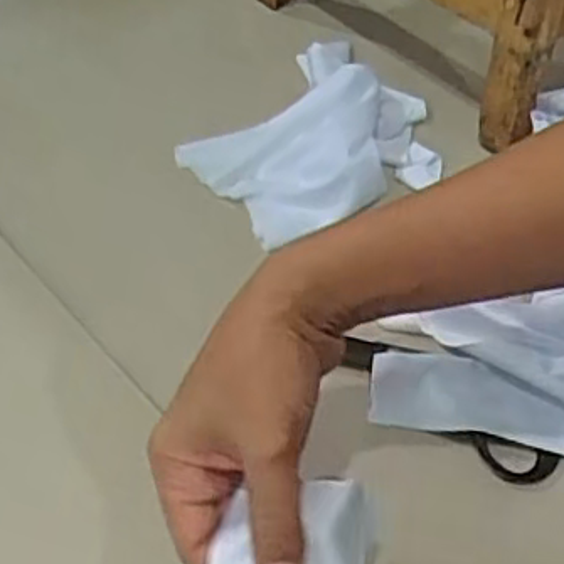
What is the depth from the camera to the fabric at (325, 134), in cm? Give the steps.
Edge pixels: (253, 232), (425, 102)
True span across the view: about 17.1 cm
Apparent span = sqrt((425 - 253)^2 + (232 - 102)^2) = 216 px
Focal length: about 980 px
Distance from the camera = focal length * true span / apparent span = 980 * 17.1 / 216 = 77.6 cm
